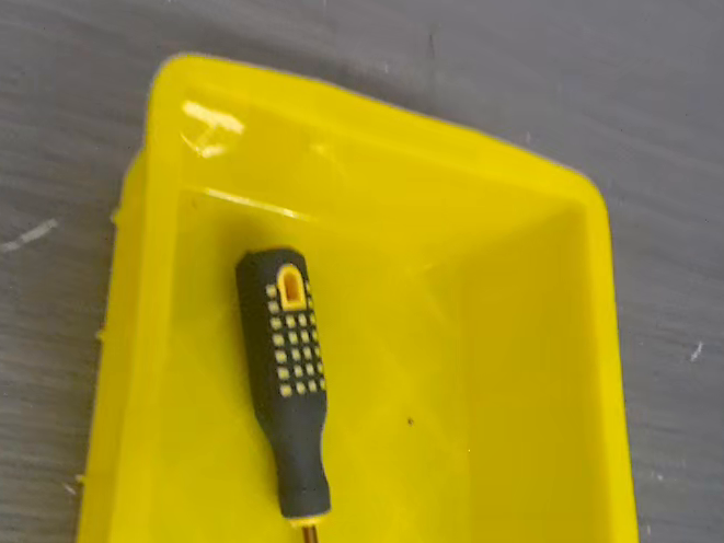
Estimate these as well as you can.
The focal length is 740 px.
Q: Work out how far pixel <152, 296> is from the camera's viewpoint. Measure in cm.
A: 20.0
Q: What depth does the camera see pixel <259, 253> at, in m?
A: 0.273
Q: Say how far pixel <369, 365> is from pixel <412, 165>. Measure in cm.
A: 8.6
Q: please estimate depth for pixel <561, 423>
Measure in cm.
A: 29.6
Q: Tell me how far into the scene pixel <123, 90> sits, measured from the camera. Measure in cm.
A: 28.5
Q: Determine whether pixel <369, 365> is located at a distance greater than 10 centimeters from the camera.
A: Yes
